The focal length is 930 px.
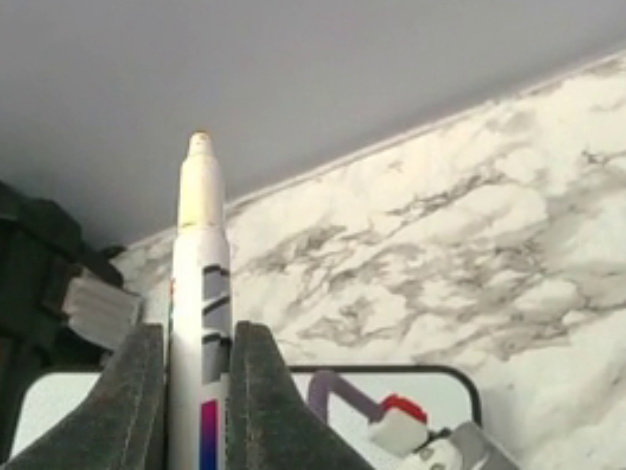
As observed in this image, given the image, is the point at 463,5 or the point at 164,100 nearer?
the point at 463,5

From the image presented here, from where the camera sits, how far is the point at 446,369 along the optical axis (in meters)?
0.600

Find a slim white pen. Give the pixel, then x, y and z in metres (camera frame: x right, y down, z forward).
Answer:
(195, 245), at (-0.020, 0.002, 0.157)

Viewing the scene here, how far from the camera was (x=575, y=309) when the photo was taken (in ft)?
2.009

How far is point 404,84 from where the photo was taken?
0.769 metres

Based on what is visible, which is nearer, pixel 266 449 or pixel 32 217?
pixel 266 449

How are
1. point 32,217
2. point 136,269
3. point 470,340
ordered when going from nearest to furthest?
point 470,340 < point 32,217 < point 136,269

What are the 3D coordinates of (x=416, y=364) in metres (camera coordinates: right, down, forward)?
(0.072, 0.091, 0.666)

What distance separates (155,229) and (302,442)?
2.878ft

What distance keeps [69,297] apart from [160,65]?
23.1 cm

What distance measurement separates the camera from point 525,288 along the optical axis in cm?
64.5

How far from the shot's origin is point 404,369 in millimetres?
603

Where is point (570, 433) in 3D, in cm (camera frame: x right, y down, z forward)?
(15.3, 11.8, 56.8)

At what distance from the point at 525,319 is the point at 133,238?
0.479m

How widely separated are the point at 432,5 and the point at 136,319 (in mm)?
410

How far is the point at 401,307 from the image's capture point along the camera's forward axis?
702 millimetres

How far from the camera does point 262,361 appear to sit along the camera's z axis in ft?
0.418

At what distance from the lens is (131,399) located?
11.2cm
